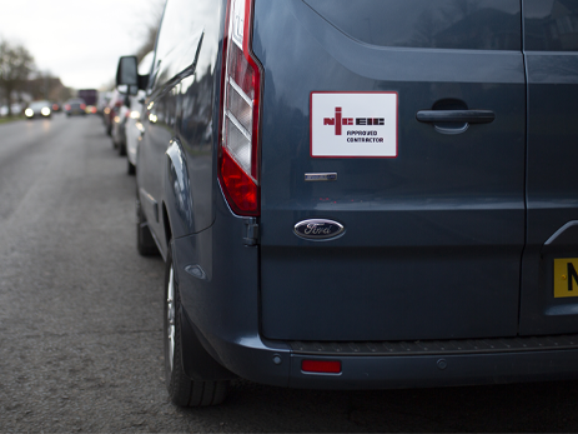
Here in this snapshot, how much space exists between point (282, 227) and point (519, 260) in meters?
0.78

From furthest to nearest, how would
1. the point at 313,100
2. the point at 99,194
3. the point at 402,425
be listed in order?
1. the point at 99,194
2. the point at 402,425
3. the point at 313,100

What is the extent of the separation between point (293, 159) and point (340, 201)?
19cm

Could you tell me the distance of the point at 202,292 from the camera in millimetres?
2341

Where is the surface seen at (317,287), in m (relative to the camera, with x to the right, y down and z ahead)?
(0.09, 0.22, 2.20)

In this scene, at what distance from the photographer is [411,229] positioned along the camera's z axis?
2.18 m

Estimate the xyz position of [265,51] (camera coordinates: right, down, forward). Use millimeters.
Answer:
(-74, -511, 2140)

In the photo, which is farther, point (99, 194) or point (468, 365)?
point (99, 194)

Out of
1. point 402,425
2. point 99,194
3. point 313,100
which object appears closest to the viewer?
point 313,100

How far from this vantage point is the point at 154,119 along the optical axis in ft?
12.6

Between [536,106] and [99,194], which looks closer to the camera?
[536,106]

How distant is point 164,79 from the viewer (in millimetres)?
3562

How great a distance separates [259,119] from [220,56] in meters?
0.27

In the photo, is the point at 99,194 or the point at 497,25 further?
the point at 99,194

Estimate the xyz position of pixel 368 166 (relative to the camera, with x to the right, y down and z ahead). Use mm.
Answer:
(246, -155, 2160)

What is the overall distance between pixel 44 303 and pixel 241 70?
2.96 metres

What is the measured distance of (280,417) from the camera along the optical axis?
2.89 meters

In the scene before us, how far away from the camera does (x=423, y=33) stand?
219 cm

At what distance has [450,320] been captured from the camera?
2282 mm

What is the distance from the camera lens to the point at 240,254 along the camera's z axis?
2176 millimetres

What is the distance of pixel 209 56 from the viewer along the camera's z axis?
2.37 metres

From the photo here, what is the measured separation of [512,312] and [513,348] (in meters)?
0.12

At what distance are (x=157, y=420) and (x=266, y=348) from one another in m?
0.89
